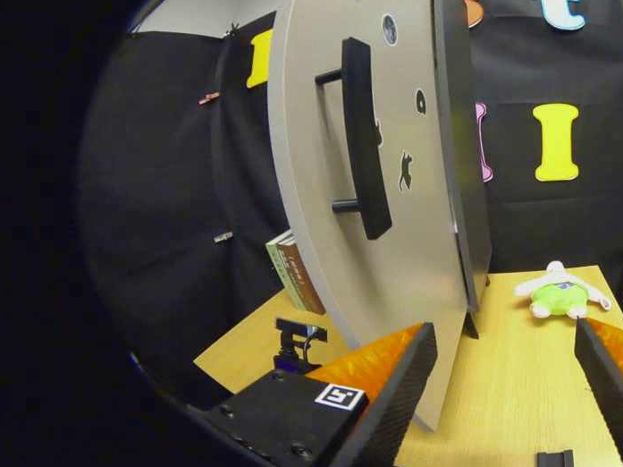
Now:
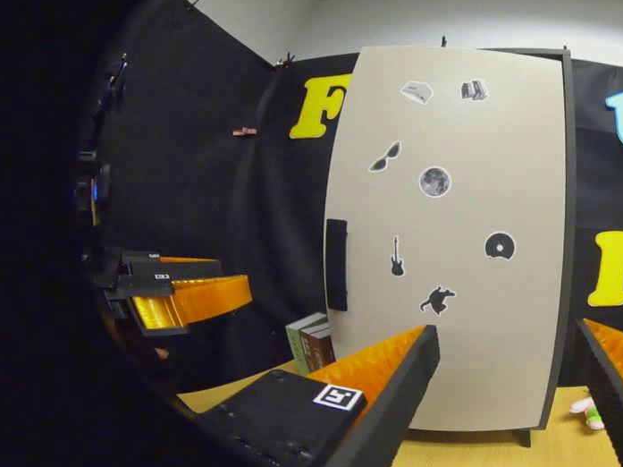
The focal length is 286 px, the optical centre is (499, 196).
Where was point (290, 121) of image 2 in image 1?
[245, 75]
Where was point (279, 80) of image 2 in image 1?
[229, 47]
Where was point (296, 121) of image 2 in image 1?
[250, 73]
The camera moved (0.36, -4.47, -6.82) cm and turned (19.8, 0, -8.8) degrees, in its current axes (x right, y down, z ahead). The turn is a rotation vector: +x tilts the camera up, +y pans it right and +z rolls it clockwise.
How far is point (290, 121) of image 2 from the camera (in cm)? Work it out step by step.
In image 1: (245, 75)
Lens distortion: too large to triangulate
Depth by eye ≈ 80.6 cm
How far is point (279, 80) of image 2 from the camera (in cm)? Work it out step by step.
In image 1: (229, 47)
Lens distortion: too large to triangulate
Depth by eye ≈ 84.3 cm
